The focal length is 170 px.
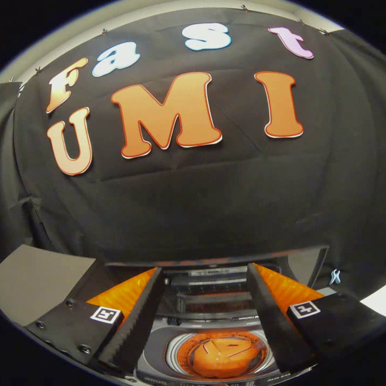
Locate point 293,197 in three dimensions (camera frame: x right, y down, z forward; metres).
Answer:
(0.419, 0.020, 0.636)

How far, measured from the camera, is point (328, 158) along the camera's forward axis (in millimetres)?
562

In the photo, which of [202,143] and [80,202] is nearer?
[202,143]

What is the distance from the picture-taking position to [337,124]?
1.624 feet

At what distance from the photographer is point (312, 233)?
69.5 cm

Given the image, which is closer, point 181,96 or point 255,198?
point 181,96

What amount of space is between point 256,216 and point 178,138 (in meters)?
0.47

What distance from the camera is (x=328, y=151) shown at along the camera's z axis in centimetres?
54.9

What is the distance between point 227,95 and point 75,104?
0.67 meters

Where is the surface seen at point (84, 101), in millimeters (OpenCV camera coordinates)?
(-494, -470, 538)

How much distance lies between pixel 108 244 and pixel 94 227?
128mm

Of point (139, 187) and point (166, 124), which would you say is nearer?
point (166, 124)

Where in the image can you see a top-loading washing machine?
(160, 343)

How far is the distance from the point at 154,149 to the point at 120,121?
0.20 meters

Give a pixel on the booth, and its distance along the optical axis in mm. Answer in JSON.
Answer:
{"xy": [198, 204], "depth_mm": 669}

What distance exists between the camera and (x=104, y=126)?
57.6cm

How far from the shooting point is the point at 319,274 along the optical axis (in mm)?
807

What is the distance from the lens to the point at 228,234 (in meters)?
0.71

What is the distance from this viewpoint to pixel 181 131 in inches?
22.43
